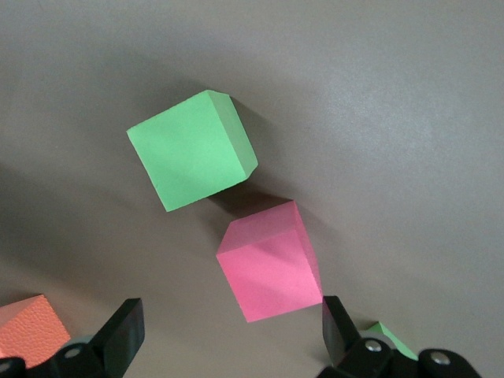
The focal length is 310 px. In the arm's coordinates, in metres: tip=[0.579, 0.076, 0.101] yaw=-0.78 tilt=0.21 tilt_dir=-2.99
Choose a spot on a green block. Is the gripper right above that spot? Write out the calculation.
Green block: at (193, 147)
Spot straight below the gripper: (245, 262)
Error right in the image ~ -0.031 m
Error up in the image ~ 0.077 m
Image right, in the arm's axes = (cos(yaw), sin(yaw)) = (cos(-0.78), sin(-0.78)) = (0.711, -0.703)
Image up, in the arm's axes = (-sin(yaw), cos(yaw)) = (0.703, 0.711)
Move = error right * image right + error up * image up = -0.031 * (0.711, -0.703) + 0.077 * (0.703, 0.711) = (0.032, 0.077) m
New position = tip + move = (0.579, 0.076) + (0.032, 0.077) = (0.611, 0.153) m
Distance to move = sqrt(0.032**2 + 0.077**2) = 0.083 m
Lined up (within 0.02 m)? 0.083 >= 0.02, so no
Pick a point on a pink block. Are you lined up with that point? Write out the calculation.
Pink block: at (266, 257)
Spot straight below the gripper: (245, 262)
Error right in the image ~ 0.014 m
Error up in the image ~ 0.004 m
Image right, in the arm's axes = (cos(yaw), sin(yaw)) = (cos(-0.78), sin(-0.78)) = (0.711, -0.703)
Image up, in the arm's axes = (-sin(yaw), cos(yaw)) = (0.703, 0.711)
Move = error right * image right + error up * image up = 0.014 * (0.711, -0.703) + 0.004 * (0.703, 0.711) = (0.013, -0.007) m
New position = tip + move = (0.579, 0.076) + (0.013, -0.007) = (0.592, 0.069) m
Distance to move = sqrt(0.013**2 + (-0.007)**2) = 0.015 m
Lined up (within 0.02 m)? 0.015 < 0.02, so yes
